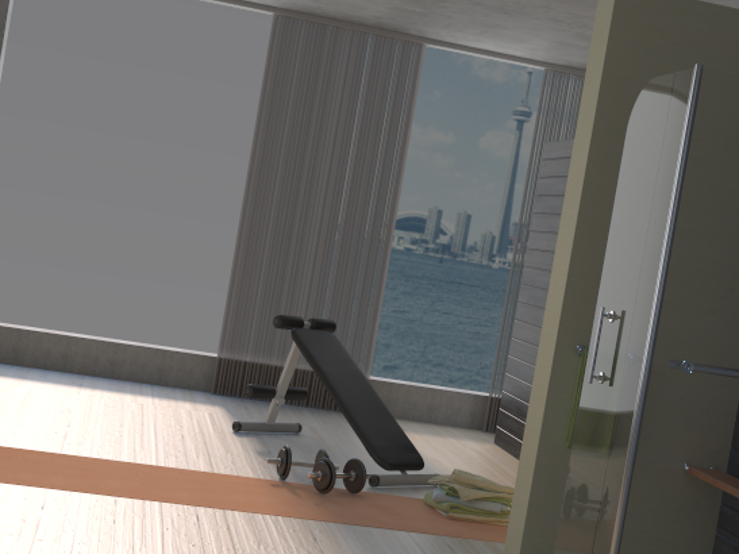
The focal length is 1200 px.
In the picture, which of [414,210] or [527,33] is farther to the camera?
[414,210]

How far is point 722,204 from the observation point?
4.28 m

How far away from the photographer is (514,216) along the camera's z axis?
38113 mm

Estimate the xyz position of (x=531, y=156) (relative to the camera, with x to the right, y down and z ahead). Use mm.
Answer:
(1198, -894, 8844)

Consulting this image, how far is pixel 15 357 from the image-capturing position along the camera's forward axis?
8.32 meters

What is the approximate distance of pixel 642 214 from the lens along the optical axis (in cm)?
449

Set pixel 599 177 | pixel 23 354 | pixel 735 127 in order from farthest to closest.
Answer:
pixel 23 354, pixel 599 177, pixel 735 127

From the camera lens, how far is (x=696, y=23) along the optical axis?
5.12 metres

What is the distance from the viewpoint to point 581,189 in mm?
5072

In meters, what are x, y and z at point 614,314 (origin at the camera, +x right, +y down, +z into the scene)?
(0.94, 0.14, 4.59)

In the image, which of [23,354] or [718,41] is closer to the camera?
[718,41]

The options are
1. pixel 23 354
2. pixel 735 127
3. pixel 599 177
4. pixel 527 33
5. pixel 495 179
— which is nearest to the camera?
pixel 735 127

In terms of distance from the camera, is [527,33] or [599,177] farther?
[527,33]

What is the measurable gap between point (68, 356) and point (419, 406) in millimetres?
2559

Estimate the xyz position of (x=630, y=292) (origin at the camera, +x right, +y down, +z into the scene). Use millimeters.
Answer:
(976, 58, 4485)

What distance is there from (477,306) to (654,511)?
34209 millimetres

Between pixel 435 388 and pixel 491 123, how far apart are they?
99.3ft

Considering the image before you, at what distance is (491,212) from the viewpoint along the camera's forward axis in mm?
38342

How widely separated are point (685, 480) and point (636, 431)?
0.26 metres

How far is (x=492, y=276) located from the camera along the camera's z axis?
38299mm

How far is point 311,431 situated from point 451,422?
162 cm

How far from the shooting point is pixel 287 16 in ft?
27.7

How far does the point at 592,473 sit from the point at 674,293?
79 cm
